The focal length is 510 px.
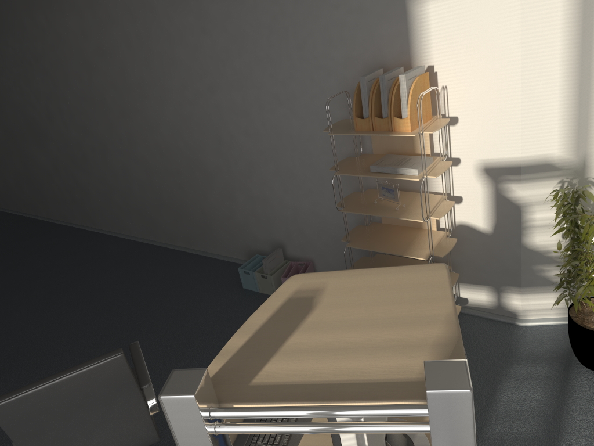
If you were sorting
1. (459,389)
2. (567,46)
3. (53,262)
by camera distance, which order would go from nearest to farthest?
(459,389) < (567,46) < (53,262)

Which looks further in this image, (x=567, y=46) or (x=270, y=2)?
(x=270, y=2)

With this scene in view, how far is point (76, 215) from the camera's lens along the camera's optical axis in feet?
20.8

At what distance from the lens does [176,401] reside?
920 mm

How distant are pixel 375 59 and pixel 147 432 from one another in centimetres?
235

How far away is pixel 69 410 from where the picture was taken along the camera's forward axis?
2006mm

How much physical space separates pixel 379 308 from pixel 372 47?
88.7 inches

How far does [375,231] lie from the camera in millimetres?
3415

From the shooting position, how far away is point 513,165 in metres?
2.87

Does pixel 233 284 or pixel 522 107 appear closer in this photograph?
pixel 522 107

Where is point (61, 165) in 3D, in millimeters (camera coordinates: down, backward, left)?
(-665, -5987, 2738)

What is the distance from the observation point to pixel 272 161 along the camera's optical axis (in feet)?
13.0

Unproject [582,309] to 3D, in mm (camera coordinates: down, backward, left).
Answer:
(477, -2850, -1583)

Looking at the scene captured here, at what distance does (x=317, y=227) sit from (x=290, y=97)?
1017 mm

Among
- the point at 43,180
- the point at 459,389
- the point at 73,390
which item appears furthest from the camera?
the point at 43,180

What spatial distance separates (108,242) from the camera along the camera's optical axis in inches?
227

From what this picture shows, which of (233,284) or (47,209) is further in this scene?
(47,209)

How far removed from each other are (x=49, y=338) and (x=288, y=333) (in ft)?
12.0

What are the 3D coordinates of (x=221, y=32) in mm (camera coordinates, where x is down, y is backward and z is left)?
(-1365, -3686, 538)

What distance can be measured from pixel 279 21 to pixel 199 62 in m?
0.87

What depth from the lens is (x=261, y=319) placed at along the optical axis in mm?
1240

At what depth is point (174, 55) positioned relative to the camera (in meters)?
4.07

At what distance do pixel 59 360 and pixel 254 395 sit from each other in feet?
11.1
